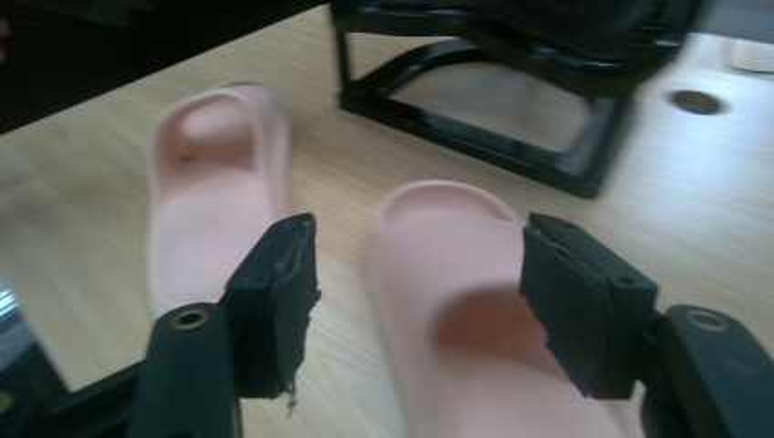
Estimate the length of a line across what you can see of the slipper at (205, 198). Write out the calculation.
Physical span ≈ 10.9 cm
Edges: (151, 197), (283, 200)
Span in pixels = sqrt((283 - 151)^2 + (200 - 197)^2) = 132 px
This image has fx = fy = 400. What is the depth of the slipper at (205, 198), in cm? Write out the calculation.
Depth = focal length * physical span / span in pixels = 400 * 10.9 / 132 = 33.0 cm
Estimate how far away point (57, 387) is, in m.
0.217
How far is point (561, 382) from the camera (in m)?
0.209
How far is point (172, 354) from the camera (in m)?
0.057
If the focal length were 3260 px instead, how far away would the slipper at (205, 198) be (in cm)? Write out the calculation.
Depth = focal length * physical span / span in pixels = 3260 * 10.9 / 132 = 269.2 cm
